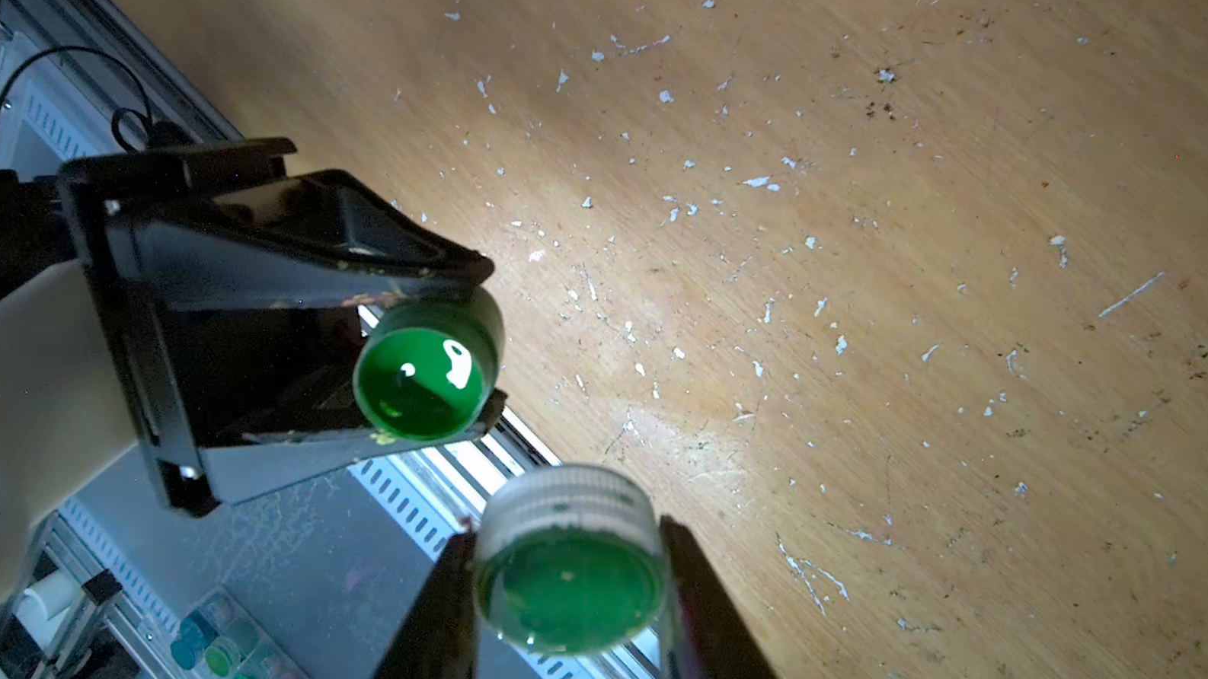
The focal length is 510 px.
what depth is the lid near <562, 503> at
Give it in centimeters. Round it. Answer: about 8 centimeters
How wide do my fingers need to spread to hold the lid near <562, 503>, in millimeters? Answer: about 30 millimeters
